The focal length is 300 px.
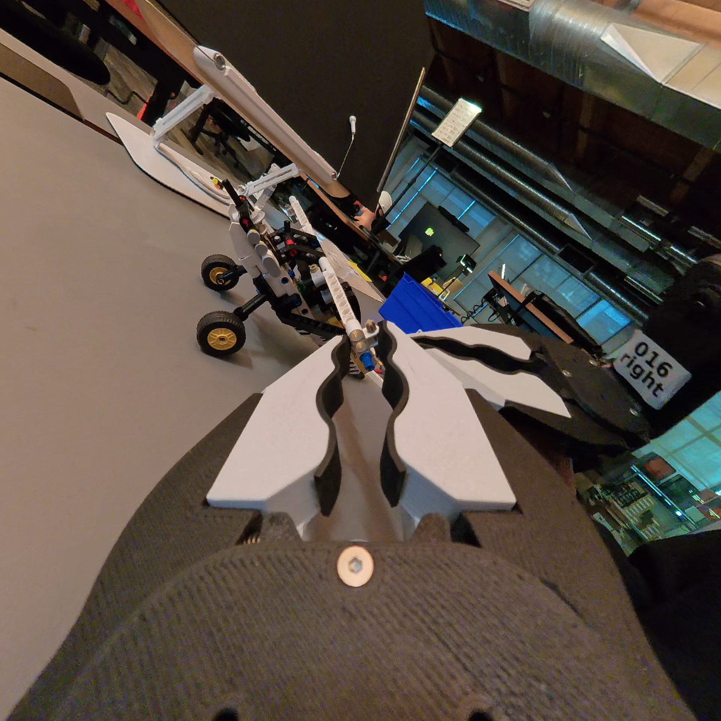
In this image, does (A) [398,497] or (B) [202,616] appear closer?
(B) [202,616]

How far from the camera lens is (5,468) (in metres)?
0.101

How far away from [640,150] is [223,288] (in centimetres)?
479.2

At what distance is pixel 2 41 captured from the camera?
1.090 feet

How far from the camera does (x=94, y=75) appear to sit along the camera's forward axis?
139.4cm

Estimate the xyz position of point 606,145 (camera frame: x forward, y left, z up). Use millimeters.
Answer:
(3469, -2823, 2469)

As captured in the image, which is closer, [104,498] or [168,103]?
[104,498]

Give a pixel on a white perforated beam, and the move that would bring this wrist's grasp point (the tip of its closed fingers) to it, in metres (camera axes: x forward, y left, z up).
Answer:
(339, 296), offset (0.019, 0.012, 0.022)

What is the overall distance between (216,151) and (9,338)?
5253 mm

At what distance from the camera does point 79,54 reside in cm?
132.4

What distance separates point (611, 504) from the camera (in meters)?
4.074

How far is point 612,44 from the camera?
6.630 ft

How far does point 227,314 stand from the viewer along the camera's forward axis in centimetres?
20.1

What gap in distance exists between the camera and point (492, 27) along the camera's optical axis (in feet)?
8.439

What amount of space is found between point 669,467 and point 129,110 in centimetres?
767.7

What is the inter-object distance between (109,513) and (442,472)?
12.3cm

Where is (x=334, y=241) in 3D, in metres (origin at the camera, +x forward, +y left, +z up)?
(2.824, 0.240, 1.110)

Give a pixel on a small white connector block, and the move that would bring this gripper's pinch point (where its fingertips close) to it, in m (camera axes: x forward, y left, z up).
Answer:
(361, 338), offset (-0.011, 0.000, -0.004)

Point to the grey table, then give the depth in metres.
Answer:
[78,273], 0.179 metres

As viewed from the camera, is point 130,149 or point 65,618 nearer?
point 65,618
